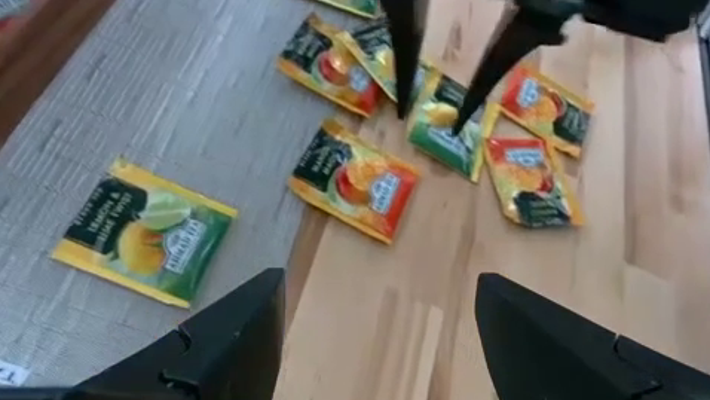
Input: Is pixel (214, 9) farther from the camera than pixel (225, 250)?
Options: Yes | No
Output: Yes
Input: Is pixel (201, 241) farther from the camera than pixel (676, 101)?
Options: Yes | No
Output: No
Input: Is pixel (450, 33) farther from the camera than pixel (131, 51)?
Options: No | Yes
Output: Yes
Input: Tell me the distance between pixel (676, 101) and pixel (290, 174).
Options: 3.6 inches | 7.5 inches | 15.6 inches
Output: 15.6 inches
